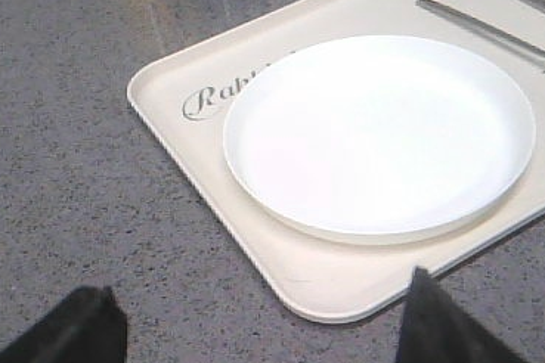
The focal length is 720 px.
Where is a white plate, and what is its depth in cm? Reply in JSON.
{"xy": [369, 140], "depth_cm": 44.4}
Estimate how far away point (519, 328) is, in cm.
34.1
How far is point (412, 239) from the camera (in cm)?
37.9
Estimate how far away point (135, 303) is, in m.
0.381
